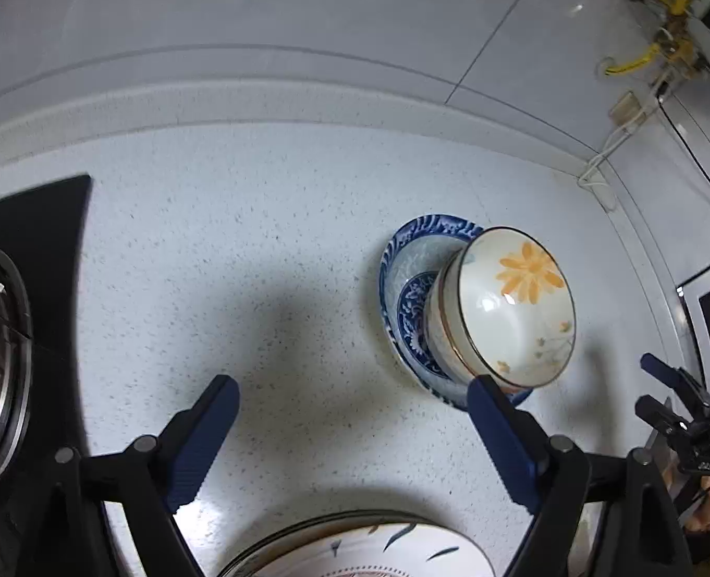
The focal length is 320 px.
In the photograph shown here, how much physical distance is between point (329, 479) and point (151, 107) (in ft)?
1.265

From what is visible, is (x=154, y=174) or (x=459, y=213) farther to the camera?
(x=459, y=213)

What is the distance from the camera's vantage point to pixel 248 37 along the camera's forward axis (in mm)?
228

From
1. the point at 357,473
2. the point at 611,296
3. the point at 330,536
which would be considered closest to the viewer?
the point at 330,536

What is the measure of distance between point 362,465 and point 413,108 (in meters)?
0.411

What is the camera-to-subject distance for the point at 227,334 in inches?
8.66

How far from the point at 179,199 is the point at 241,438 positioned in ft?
0.679

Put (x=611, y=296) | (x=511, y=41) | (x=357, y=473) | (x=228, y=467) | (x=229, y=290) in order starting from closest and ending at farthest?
(x=228, y=467) → (x=357, y=473) → (x=229, y=290) → (x=511, y=41) → (x=611, y=296)

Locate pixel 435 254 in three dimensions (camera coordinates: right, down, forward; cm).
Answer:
(7.7, -3.2, 29.9)

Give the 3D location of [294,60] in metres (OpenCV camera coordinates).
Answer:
(-0.064, -0.242, 0.272)

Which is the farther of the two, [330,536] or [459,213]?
[459,213]

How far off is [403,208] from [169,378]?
0.278m

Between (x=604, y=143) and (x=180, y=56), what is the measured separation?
852 millimetres

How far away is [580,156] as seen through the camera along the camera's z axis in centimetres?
58.2

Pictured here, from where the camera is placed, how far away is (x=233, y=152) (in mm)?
293

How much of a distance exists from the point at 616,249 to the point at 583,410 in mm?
484

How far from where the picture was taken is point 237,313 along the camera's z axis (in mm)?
230

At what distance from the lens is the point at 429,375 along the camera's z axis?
249 millimetres

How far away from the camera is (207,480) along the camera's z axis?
170 millimetres

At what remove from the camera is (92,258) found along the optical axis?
198 mm

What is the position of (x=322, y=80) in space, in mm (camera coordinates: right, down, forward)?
(-37, -237, 309)

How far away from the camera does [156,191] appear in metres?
0.244

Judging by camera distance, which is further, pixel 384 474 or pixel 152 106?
pixel 152 106
